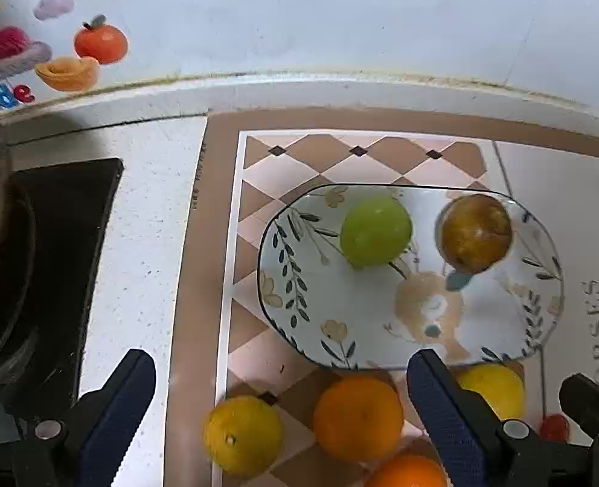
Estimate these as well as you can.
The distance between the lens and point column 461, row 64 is 13.3 inches.
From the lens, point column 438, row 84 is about 14.0 inches away.
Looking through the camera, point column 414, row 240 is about 12.5 inches away.
